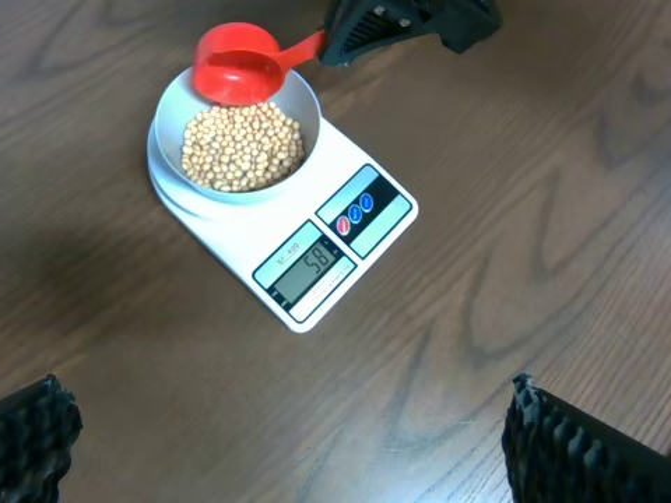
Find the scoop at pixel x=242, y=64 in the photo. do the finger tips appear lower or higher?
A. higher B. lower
B
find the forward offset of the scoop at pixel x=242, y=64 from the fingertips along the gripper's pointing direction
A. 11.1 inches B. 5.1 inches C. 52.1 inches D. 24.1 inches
A
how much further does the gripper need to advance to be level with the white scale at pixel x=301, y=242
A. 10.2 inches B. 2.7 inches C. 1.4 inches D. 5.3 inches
A
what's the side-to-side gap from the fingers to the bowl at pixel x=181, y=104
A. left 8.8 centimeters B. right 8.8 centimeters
A
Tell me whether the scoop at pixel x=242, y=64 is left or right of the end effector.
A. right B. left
B
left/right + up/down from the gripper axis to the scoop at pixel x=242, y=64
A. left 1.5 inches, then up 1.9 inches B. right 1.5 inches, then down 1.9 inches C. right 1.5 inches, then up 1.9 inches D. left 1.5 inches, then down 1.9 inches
A
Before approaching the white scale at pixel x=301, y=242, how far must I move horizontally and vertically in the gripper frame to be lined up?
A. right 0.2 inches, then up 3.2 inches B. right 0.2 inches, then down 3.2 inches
B
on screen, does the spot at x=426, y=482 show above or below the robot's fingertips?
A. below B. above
A
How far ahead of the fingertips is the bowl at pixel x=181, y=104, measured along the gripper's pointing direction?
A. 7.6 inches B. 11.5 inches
B
